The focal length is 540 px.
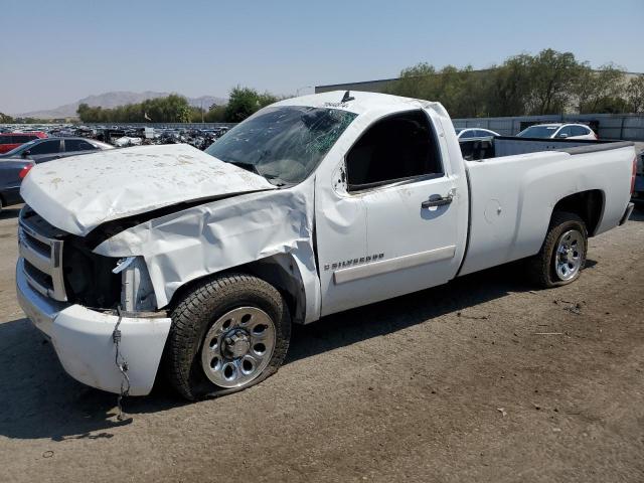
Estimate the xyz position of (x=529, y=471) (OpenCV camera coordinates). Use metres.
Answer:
(1.11, 1.23, 2.91)

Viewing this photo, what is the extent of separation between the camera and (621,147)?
6148mm

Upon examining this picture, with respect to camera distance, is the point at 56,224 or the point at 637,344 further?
the point at 637,344

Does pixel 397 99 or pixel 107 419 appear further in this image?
pixel 397 99

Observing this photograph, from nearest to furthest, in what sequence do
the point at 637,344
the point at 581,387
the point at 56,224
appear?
the point at 56,224 → the point at 581,387 → the point at 637,344

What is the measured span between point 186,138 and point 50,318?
36.9 metres

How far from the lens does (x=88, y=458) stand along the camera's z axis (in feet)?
9.93

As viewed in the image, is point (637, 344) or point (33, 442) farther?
point (637, 344)

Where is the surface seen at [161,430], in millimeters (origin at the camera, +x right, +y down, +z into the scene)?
(-971, 1141, 3293)

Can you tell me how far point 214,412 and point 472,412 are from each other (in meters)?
1.65

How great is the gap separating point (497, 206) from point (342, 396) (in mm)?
2338

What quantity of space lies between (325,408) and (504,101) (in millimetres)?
55978

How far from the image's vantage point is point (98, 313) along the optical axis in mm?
3172

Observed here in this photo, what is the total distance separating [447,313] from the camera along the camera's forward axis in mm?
5191

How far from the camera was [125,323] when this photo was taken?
3.13 meters

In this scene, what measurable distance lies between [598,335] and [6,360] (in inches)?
191

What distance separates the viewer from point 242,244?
3.53 m

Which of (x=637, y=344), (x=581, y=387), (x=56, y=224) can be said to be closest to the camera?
(x=56, y=224)

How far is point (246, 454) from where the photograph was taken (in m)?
3.06

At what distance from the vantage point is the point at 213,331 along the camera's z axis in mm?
3488

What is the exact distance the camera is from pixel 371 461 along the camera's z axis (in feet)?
9.80

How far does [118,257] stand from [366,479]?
1.85m

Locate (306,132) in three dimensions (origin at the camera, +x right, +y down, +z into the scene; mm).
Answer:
(-125, -874, 4359)
